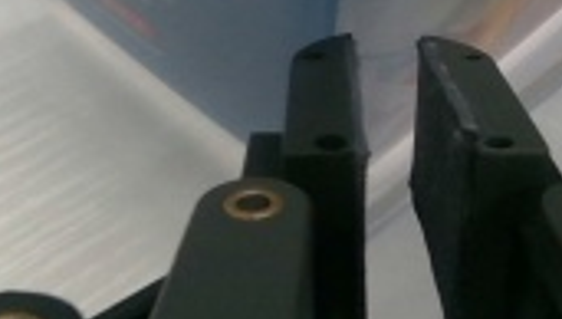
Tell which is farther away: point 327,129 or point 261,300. point 327,129
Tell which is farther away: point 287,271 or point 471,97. point 471,97
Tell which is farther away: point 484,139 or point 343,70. point 343,70
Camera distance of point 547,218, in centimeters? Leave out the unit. 7.3
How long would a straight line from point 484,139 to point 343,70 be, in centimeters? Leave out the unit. 3.1
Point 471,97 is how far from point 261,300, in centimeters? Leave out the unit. 4.5
